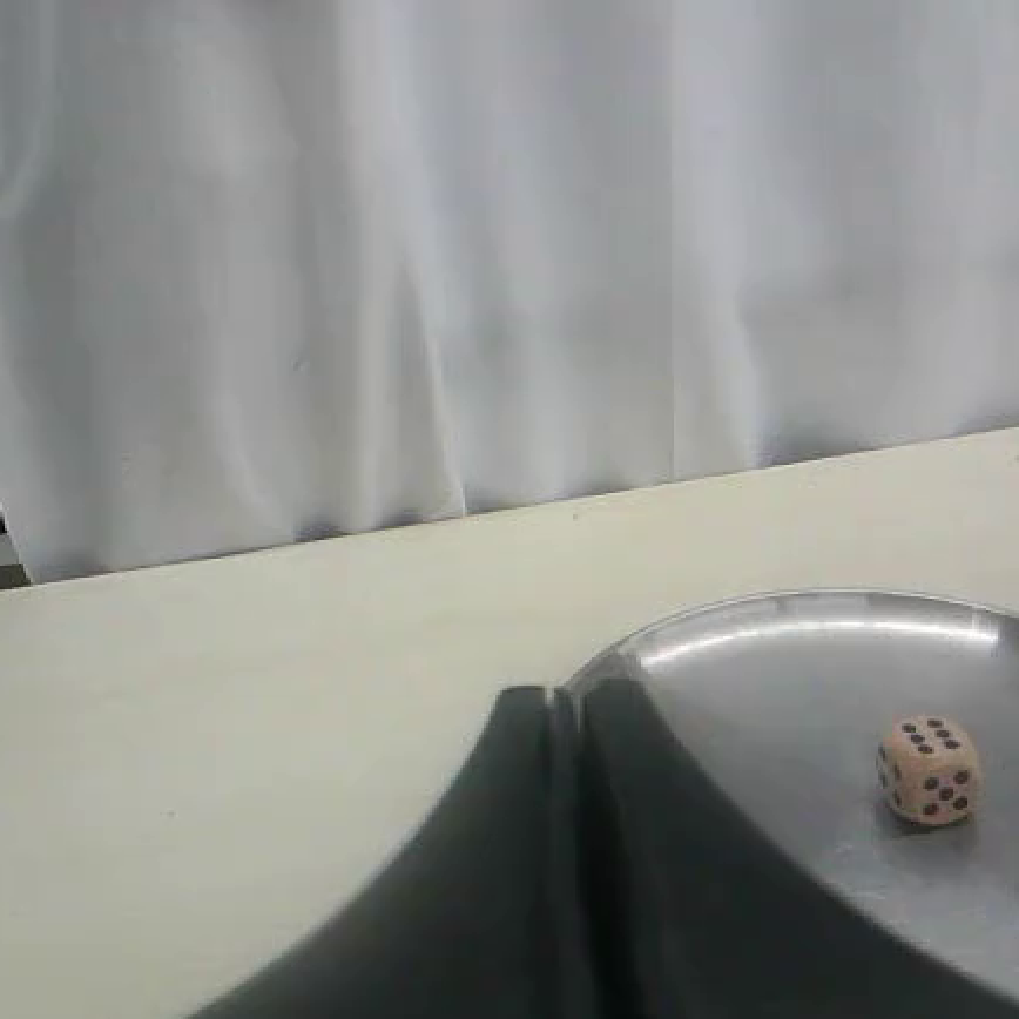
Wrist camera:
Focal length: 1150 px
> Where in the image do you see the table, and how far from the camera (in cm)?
(247, 705), 53.2 centimetres
